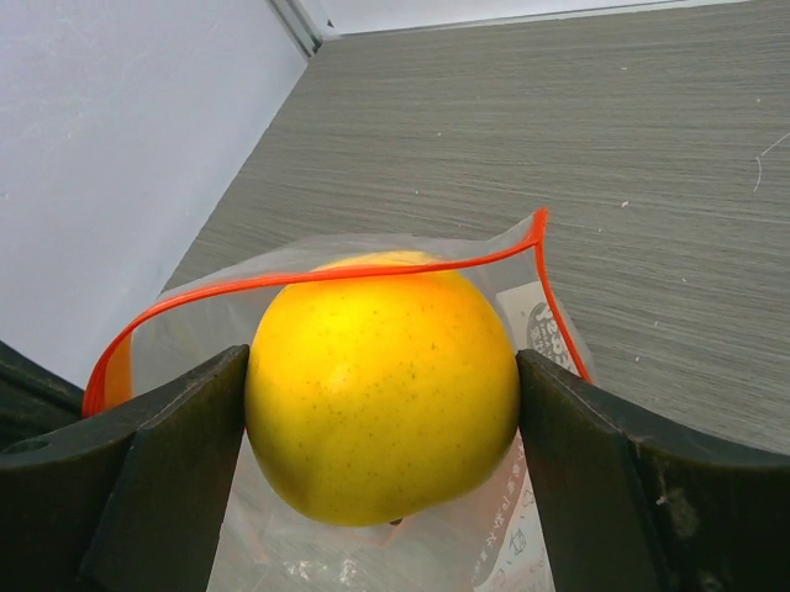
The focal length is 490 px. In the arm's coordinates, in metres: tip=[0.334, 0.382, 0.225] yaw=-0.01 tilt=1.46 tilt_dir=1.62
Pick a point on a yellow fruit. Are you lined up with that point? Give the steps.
Yellow fruit: pixel (383, 379)
Going straight down, the gripper lands at: (381, 359)
Gap right in the picture ~ 0.014 m
Gap up in the picture ~ -0.020 m
Picture right, in the arm's axes = (cos(yaw), sin(yaw)) = (cos(-0.01), sin(-0.01)) = (1.000, -0.010)
Picture up, in the arm's axes = (-sin(yaw), cos(yaw)) = (0.010, 1.000)
Move = gap right * picture right + gap up * picture up = 0.014 * (1.000, -0.010) + (-0.020) * (0.010, 1.000) = (0.014, -0.020) m
Goal = tip + move = (0.334, 0.382) + (0.014, -0.020) = (0.348, 0.362) m
Distance to move = sqrt(0.014**2 + (-0.020)**2) = 0.024 m
Lined up (within 0.02 m)? 0.024 >= 0.02, so no
